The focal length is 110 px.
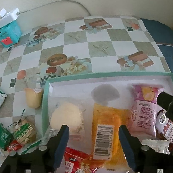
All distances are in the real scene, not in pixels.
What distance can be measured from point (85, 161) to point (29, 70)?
0.817 feet

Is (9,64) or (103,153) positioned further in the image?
(9,64)

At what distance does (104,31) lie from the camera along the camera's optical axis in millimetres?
306

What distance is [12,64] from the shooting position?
0.274 metres

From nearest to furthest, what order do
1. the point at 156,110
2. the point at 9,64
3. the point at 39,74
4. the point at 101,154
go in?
the point at 101,154, the point at 156,110, the point at 39,74, the point at 9,64

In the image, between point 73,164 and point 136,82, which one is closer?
point 73,164

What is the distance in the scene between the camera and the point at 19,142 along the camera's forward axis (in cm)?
15.9

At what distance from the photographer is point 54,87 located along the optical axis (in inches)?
8.73

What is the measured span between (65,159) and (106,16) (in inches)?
17.12

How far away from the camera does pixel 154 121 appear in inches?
6.20

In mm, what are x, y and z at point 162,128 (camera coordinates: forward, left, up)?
(152, -141, -73)

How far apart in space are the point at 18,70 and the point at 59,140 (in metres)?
0.263

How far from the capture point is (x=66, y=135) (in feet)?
0.320

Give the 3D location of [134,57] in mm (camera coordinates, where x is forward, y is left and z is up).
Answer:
(256, -122, 80)

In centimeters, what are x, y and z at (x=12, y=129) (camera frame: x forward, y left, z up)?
(17.1, 15.4, -8.2)

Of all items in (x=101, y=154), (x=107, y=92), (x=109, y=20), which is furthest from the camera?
(x=109, y=20)

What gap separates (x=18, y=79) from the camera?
0.812 ft

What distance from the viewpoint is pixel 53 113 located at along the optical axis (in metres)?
0.173

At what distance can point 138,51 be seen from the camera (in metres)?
0.264

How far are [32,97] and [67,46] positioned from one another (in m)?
0.166

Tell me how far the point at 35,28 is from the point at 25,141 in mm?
389

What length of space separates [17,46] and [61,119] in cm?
33.4

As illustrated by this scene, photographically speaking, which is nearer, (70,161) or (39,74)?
(70,161)
